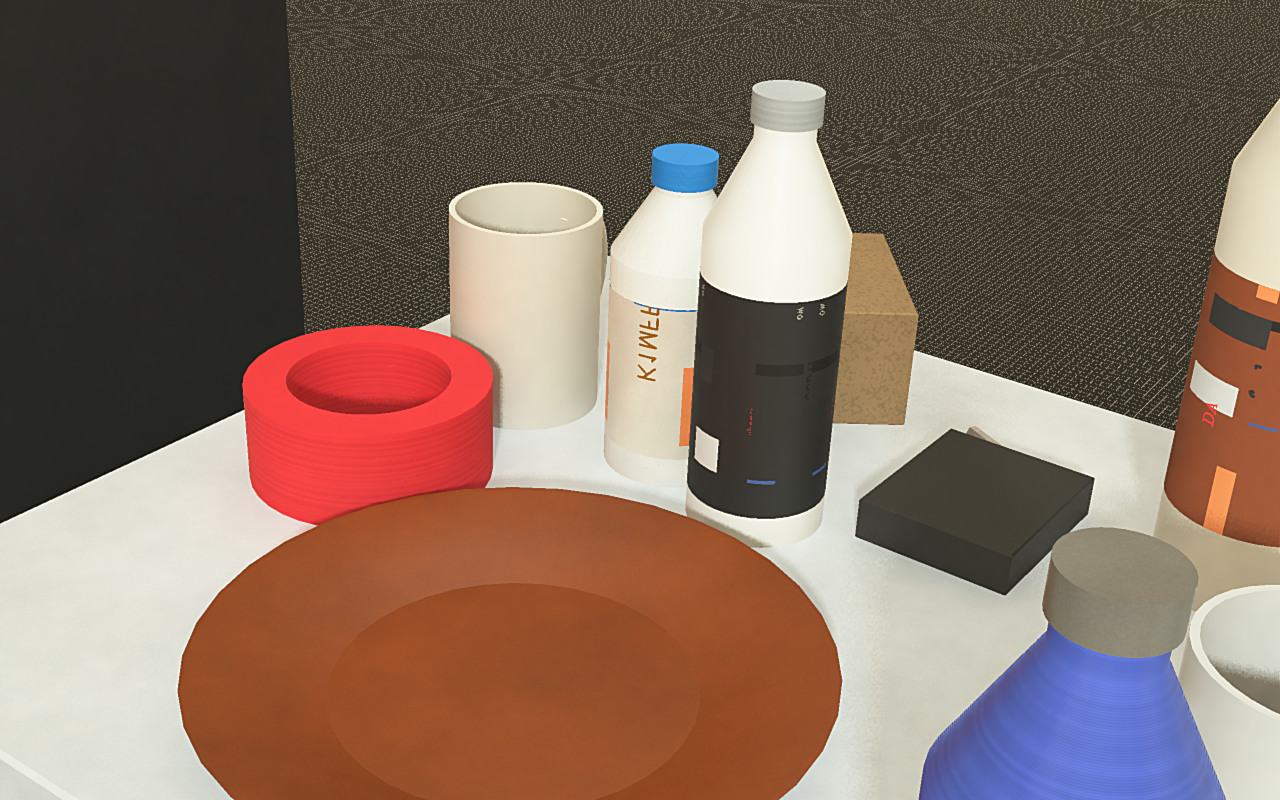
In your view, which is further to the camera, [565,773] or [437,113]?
[437,113]

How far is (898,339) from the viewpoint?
32.19 inches

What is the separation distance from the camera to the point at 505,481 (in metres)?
0.773

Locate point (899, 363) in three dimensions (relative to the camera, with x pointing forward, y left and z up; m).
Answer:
(0.824, -0.131, 0.018)

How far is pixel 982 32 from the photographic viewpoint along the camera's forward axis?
13.851 feet

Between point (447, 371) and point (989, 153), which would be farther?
point (989, 153)

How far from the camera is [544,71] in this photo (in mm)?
3733

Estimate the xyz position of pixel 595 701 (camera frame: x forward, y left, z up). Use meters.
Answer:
(0.620, 0.017, -0.114)

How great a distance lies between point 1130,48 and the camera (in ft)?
13.572

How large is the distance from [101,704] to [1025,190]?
274.2 centimetres

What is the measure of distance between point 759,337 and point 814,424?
52 millimetres

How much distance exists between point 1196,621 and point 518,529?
310 millimetres

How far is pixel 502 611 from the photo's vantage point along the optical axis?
0.670 meters

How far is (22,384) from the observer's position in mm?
1049

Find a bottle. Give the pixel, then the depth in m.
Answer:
(657, 319), 0.736 m

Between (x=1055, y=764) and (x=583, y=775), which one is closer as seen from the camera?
(x=1055, y=764)

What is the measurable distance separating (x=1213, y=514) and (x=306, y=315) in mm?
1966

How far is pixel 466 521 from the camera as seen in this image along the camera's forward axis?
0.711 m
